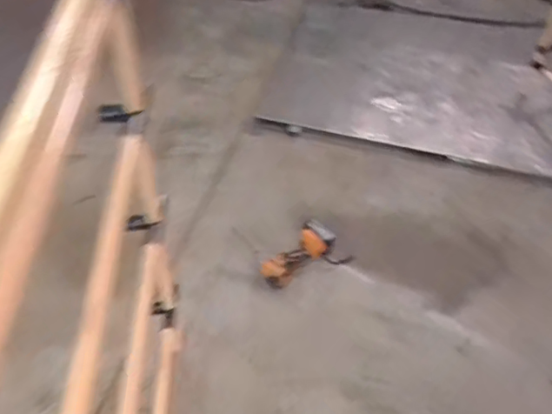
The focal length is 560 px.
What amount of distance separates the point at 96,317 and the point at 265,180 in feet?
4.48

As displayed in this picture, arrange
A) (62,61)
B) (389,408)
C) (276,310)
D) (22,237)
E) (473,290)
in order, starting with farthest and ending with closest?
(473,290) → (276,310) → (389,408) → (62,61) → (22,237)

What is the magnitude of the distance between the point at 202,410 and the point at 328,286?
0.52 m

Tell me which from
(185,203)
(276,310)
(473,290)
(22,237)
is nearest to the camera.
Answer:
(22,237)

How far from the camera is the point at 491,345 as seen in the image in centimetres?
161.6

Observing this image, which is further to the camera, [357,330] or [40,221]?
[357,330]

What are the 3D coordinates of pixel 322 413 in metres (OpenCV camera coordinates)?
(0.120, 0.533, 1.453)

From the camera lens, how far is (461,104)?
7.748ft

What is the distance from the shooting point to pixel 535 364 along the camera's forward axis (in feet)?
5.29

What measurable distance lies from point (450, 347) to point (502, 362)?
0.16 metres

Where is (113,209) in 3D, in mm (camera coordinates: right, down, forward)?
(-230, 3, 794)

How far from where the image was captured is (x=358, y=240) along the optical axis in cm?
181.2

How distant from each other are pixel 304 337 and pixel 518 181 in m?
1.05

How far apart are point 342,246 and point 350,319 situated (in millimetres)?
258

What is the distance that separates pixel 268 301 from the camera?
1646 mm

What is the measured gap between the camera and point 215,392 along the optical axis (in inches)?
57.06

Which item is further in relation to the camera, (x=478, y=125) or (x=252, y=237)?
(x=478, y=125)

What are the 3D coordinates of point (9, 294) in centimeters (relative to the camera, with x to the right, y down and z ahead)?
(-20.4, 6.7, 43.2)

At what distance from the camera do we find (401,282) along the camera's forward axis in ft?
5.91

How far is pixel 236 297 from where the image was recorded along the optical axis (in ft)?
5.44

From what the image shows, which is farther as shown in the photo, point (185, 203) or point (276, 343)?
point (185, 203)

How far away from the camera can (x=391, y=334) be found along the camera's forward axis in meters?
1.58

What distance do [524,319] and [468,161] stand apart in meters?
0.68
